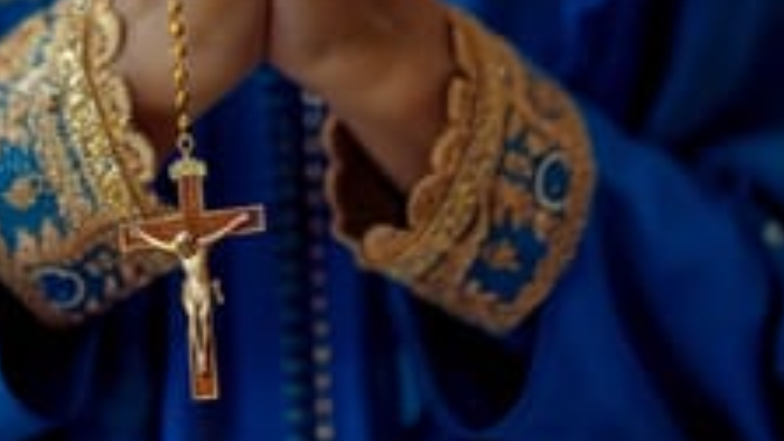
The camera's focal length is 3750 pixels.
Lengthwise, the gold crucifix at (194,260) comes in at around 67 mm.
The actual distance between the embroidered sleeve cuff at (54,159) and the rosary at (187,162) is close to 63 mm.
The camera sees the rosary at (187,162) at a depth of 1037 mm.
